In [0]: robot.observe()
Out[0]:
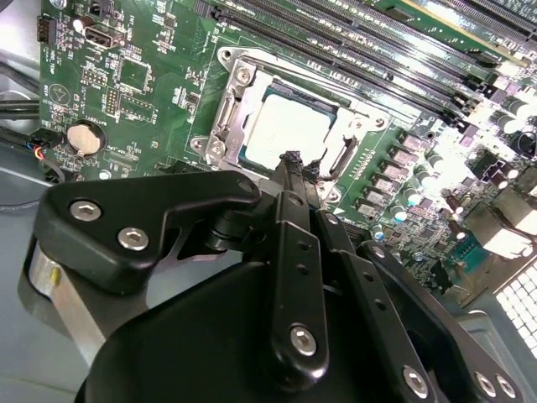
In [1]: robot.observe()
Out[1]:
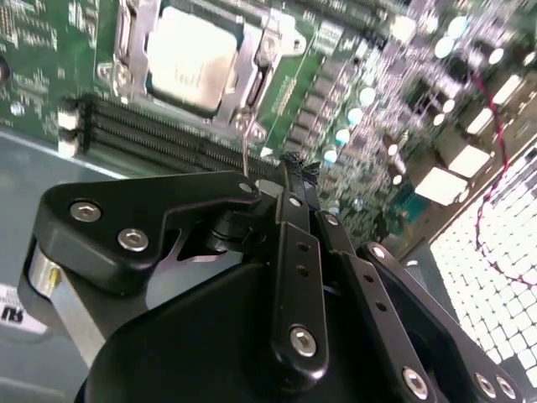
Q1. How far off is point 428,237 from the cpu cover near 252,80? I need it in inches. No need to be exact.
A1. They're about 5 inches apart.

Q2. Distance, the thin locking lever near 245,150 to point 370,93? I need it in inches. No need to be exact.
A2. Looks like 3 inches.

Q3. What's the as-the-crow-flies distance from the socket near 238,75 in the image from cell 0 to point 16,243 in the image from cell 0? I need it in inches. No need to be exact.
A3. They're about 6 inches apart.

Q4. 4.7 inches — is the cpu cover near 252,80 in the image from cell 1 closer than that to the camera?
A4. no

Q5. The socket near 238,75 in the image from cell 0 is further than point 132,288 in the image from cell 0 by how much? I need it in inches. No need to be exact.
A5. Roughly 4 inches farther from the camera.

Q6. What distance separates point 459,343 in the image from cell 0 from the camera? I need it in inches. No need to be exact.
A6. It's about 3 inches away.

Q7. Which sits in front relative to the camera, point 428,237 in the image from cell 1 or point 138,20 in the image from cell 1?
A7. Point 138,20 in the image from cell 1, it seems.

